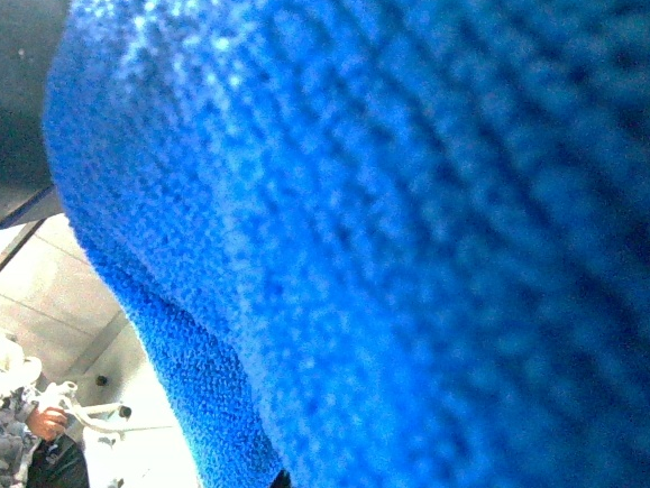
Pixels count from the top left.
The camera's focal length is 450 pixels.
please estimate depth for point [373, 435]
48 mm
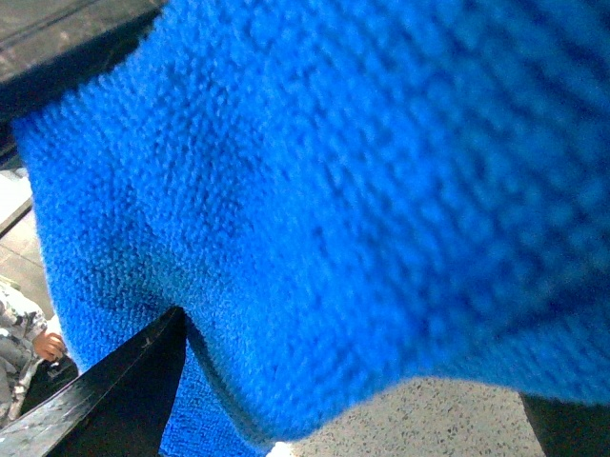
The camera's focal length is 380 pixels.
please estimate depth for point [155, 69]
61 mm
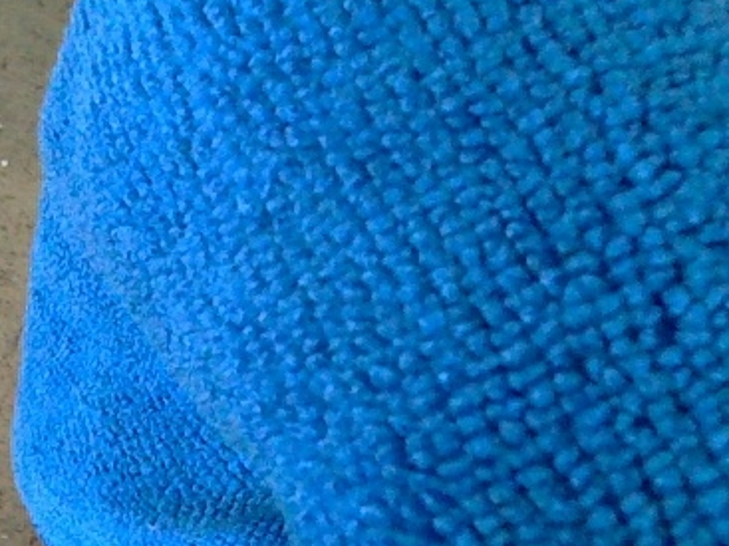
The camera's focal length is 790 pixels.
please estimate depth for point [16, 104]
365 mm
